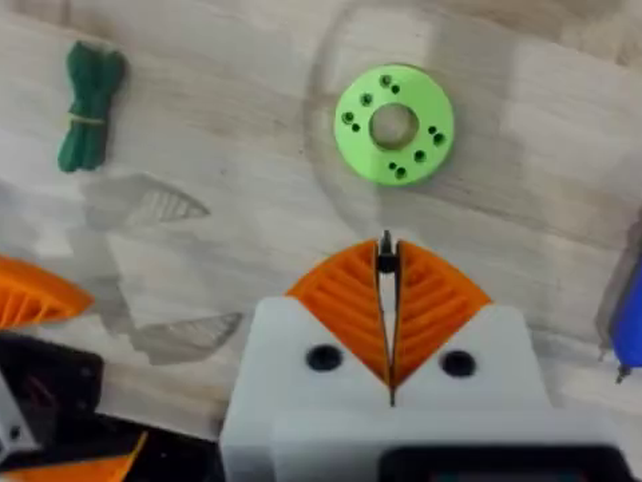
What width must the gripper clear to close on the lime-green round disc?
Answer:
Roughly 8.7 centimeters.
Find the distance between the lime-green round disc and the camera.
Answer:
It's roughly 35.1 centimeters from the lens.
